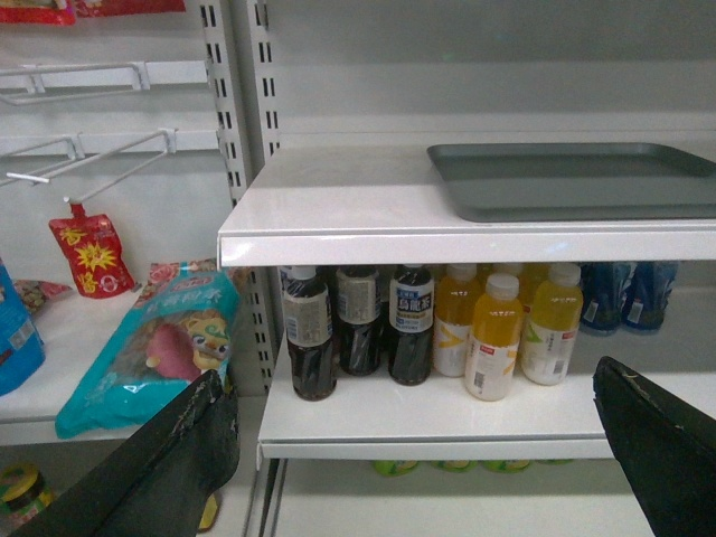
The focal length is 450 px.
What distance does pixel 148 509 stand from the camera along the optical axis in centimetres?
7.0

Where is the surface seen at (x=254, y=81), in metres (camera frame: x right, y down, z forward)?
(-0.173, -0.310, 0.712)

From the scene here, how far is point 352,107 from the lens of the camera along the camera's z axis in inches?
28.44

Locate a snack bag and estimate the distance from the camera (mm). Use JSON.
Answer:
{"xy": [158, 348], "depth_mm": 609}

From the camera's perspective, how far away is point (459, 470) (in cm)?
83.8

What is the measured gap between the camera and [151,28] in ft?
2.15

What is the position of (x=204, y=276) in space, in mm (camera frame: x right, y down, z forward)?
(-274, 0, 775)

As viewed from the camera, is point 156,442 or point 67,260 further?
point 67,260

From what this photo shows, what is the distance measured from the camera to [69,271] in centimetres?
82.5

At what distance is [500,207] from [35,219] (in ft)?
2.61

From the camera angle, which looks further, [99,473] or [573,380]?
[573,380]

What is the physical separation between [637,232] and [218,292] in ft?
1.91

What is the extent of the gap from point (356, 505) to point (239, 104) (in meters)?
0.71

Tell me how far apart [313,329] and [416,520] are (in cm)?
41.9

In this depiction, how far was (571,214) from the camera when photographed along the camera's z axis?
17.62 inches

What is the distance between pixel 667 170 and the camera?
590mm

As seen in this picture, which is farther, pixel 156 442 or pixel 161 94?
pixel 161 94

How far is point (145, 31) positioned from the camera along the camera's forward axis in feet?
2.16

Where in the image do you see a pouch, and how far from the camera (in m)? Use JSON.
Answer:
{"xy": [93, 252], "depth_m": 0.776}
